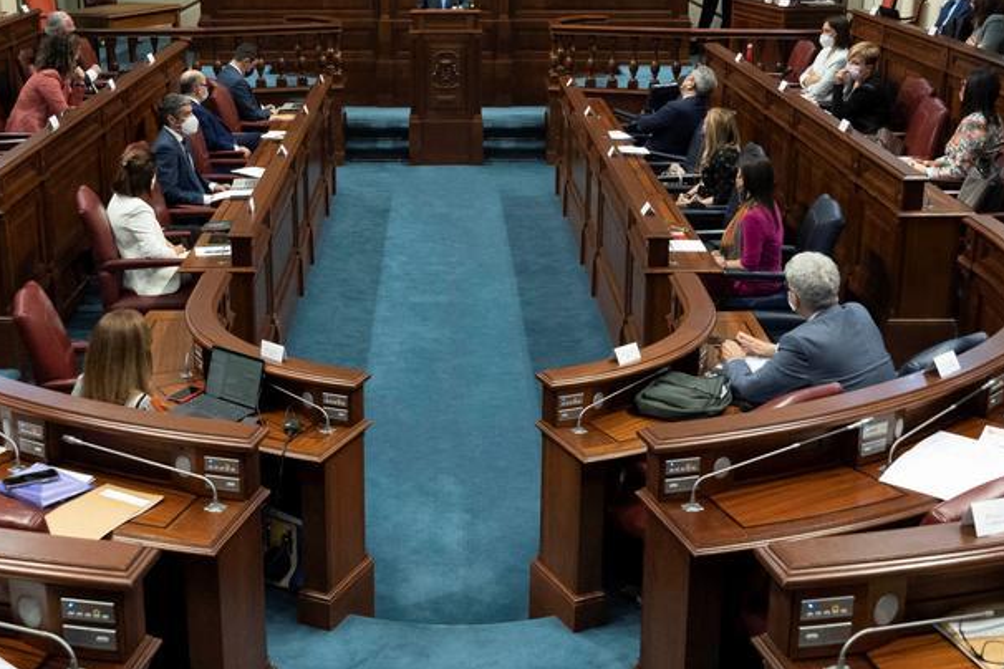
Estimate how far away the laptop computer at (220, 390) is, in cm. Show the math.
Edge pixels: (172, 408), (258, 408)
Physical size ≈ 25.6 cm
Size in the image = 258 - 172 = 86 px
Focal length ≈ 1410 px
Distance from the camera = focal length × physical size / size in the image = 1410 × 25.6 / 86 = 419.7 cm
